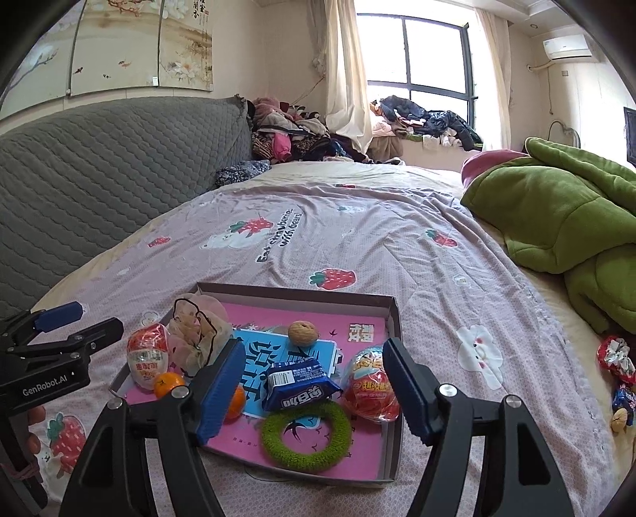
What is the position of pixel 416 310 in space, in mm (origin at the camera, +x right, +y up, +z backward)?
(139, -45, -314)

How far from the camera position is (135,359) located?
0.199 metres

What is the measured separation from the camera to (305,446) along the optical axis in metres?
0.173

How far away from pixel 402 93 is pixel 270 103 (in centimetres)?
190.1

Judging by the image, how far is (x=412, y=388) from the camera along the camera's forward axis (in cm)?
7.8

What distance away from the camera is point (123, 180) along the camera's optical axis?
0.639 m

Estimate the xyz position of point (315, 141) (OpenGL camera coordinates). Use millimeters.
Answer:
(-3, 1054, -1677)

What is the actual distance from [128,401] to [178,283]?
24.6 cm

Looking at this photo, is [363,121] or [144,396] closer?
[144,396]

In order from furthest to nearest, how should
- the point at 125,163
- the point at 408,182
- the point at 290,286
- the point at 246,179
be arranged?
1. the point at 246,179
2. the point at 408,182
3. the point at 125,163
4. the point at 290,286

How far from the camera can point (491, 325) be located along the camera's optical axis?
0.269 metres

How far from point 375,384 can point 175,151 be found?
47.26 inches

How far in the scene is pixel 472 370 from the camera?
8.37 inches

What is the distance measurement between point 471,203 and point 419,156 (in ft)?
6.936

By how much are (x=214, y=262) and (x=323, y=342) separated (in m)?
0.291

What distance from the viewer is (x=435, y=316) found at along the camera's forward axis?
29.8cm

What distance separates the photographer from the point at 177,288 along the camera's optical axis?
38.6 cm

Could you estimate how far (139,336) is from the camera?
0.699 ft

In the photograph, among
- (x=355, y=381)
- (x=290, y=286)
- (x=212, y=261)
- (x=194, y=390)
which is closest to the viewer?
(x=194, y=390)

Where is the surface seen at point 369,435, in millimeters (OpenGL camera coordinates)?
(47, -136, -177)

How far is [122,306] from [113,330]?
0.949 feet

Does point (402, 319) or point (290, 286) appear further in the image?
point (290, 286)

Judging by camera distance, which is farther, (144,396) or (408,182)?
(408,182)
